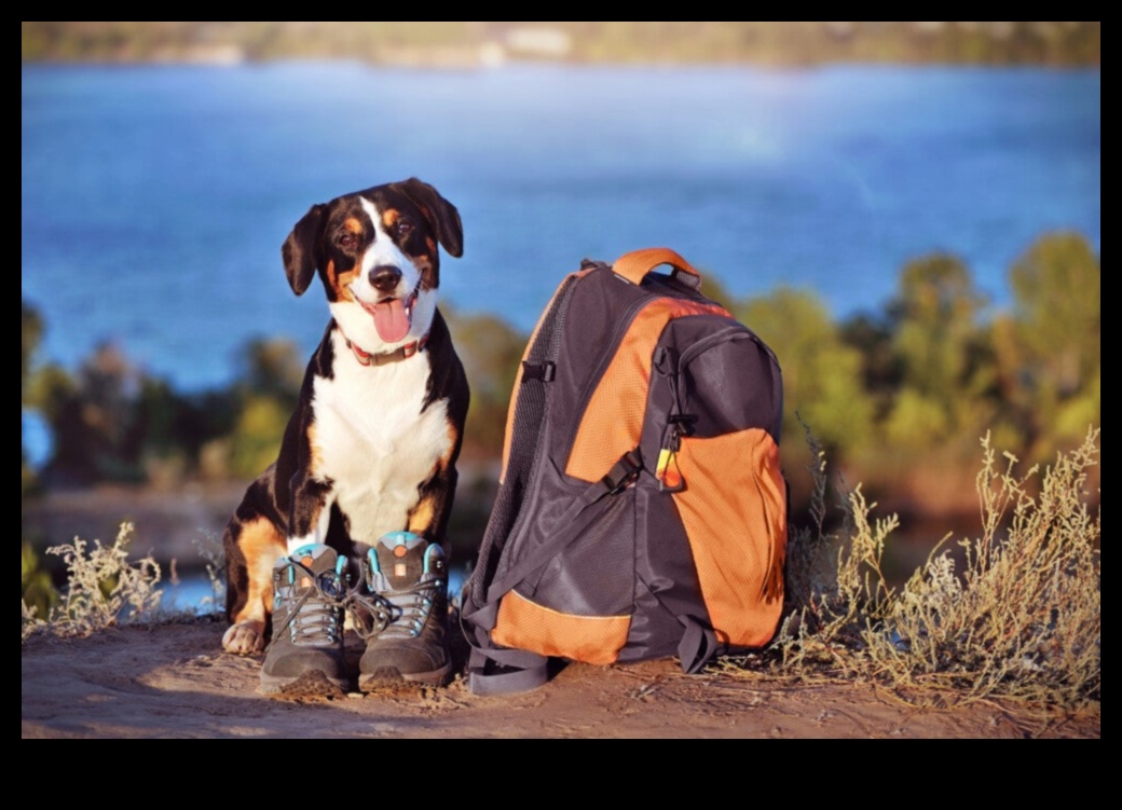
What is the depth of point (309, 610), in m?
3.57
